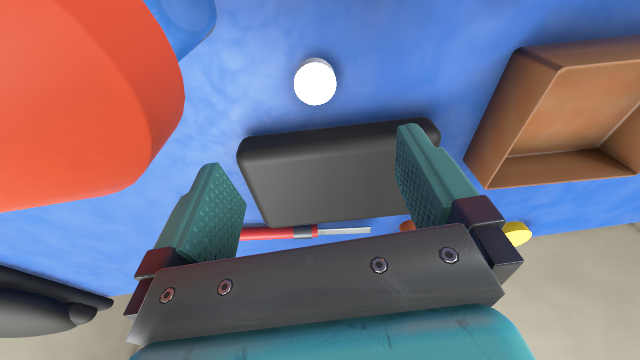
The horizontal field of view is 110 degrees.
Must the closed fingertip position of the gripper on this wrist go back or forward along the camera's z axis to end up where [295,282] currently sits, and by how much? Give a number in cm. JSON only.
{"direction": "back", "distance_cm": 7.0}

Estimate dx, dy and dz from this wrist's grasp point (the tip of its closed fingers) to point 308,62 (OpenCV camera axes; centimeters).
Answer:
(-0.6, -9.9, 7.2)

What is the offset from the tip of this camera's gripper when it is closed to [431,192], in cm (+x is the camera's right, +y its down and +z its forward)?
(4.6, 1.0, -4.7)

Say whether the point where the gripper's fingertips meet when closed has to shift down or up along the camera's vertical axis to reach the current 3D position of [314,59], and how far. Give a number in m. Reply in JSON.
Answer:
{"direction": "up", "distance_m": 0.103}

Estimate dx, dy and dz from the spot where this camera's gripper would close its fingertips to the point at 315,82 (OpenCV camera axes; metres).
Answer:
(0.000, -0.085, 0.080)

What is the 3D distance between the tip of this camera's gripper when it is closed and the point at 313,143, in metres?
0.11

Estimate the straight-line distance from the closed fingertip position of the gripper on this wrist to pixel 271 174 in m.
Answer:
0.13

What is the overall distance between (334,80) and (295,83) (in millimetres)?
36

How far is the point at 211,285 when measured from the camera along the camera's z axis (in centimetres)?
6.5

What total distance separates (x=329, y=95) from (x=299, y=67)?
37mm

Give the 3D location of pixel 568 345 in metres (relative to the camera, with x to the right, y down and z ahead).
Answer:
(1.640, 1.092, 1.502)

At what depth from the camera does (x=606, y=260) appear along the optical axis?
1786 mm

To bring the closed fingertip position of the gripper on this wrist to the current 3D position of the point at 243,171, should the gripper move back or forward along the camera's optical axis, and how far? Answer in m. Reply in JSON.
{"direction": "forward", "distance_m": 0.114}

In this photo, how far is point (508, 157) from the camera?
0.30 m

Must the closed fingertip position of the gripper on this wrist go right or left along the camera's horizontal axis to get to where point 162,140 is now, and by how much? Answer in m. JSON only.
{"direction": "left", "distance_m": 0.056}

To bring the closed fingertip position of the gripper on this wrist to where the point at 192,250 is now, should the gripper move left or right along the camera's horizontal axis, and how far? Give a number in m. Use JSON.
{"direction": "left", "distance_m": 0.046}

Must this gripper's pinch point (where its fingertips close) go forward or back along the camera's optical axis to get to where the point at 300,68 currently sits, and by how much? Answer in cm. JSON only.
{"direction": "forward", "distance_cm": 7.2}

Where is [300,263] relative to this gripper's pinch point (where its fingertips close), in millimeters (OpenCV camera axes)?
(-1, 29, -67)

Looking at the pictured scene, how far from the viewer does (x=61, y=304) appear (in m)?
0.50

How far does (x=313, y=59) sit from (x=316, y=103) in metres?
0.04
